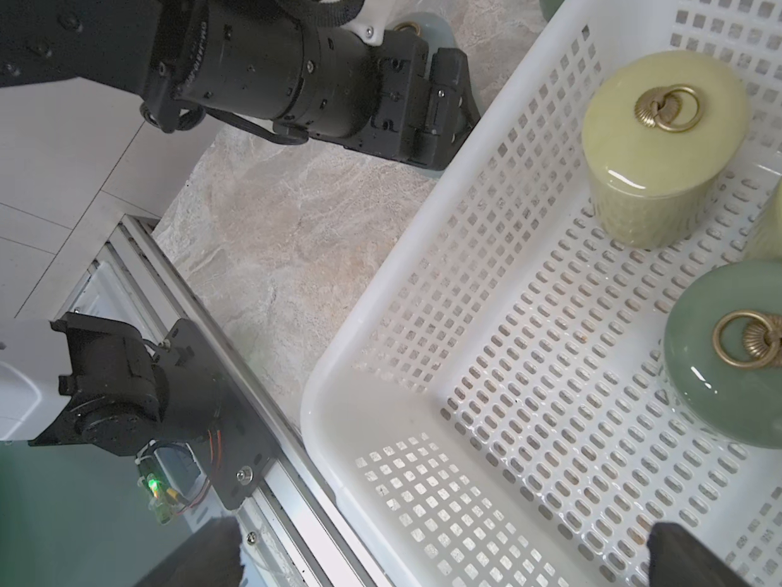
**Question:** Consider the basket at <504, 440>. Is the green jar at <769, 345> to its right or its left in the image?
A) right
B) left
**Answer:** A

**Question:** If the robot picked up the green jar at <769, 345> and carried it over to the basket at <504, 440>, would it move up or down in the image?
A) down
B) up
**Answer:** A

**Question:** Which is it for the basket at <504, 440> to reach the green jar at <769, 345>: farther from the camera, or closer to it?
A) farther
B) closer
**Answer:** B

